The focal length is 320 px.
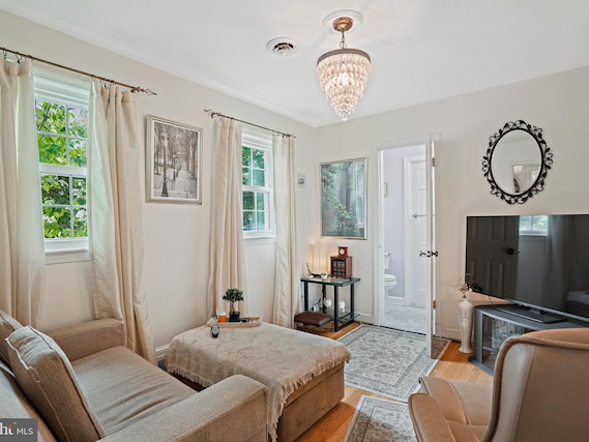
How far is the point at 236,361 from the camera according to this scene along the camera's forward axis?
77.6 inches

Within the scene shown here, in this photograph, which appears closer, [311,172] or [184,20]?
[184,20]

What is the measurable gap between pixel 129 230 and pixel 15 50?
130 cm

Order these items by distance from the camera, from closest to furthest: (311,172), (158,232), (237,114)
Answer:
(158,232)
(237,114)
(311,172)

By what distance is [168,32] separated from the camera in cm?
223

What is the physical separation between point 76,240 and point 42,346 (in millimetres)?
1399

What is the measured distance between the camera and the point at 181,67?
274 cm

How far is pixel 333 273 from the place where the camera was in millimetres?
4125

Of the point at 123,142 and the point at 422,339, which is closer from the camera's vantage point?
the point at 123,142

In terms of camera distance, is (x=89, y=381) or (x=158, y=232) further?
(x=158, y=232)

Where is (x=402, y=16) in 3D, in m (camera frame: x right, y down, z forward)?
(0.69, -1.32, 2.03)

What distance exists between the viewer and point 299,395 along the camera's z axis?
1.91 m

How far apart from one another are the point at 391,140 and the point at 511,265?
188 centimetres

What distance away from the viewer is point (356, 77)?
1921 mm

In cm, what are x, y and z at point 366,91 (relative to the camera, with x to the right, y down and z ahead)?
(75, -134, 326)

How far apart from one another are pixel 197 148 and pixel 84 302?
1545 mm

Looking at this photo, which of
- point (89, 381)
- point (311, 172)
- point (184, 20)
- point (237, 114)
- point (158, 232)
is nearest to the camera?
point (89, 381)

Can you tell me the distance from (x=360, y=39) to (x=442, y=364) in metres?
2.84

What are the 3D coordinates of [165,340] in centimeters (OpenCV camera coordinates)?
(-111, 102, 271)

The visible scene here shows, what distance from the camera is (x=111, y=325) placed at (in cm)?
216

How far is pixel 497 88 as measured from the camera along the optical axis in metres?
3.12

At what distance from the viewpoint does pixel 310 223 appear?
435 cm

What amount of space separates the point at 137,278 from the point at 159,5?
185cm
